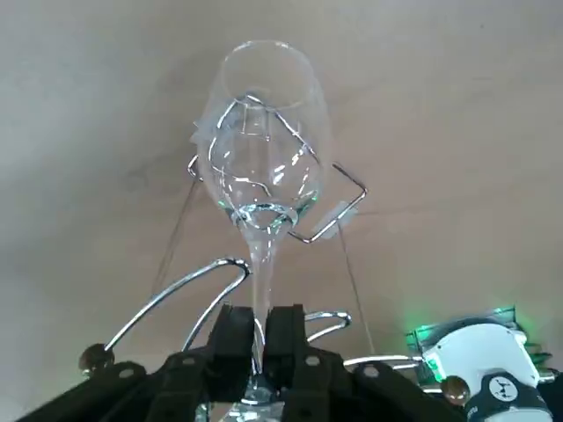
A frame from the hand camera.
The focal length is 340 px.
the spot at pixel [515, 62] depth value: 0.345 m.
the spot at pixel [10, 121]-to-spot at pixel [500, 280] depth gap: 0.187 m.
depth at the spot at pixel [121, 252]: 0.493 m.
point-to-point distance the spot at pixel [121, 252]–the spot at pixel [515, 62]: 0.539 m.
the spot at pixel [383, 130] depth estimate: 0.388 m.
